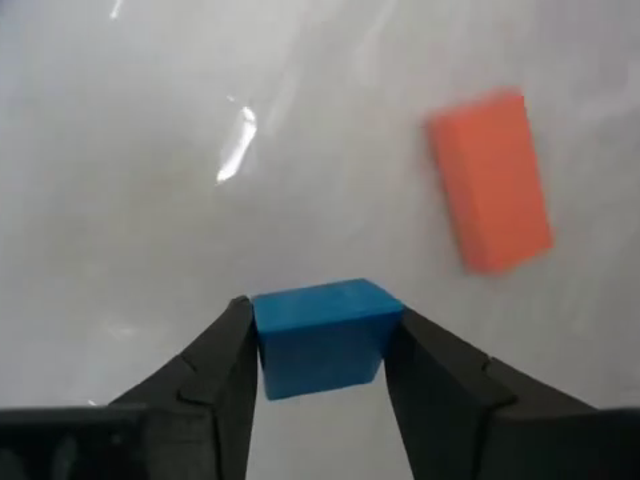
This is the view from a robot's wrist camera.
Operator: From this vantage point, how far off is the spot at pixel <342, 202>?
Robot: Around 157mm
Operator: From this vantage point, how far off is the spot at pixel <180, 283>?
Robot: Around 141mm
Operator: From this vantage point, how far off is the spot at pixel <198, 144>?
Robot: Around 136mm
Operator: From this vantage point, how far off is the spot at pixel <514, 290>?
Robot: Around 190mm
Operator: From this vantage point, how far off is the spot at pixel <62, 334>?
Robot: Around 130mm
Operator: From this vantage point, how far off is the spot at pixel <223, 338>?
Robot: Around 80mm
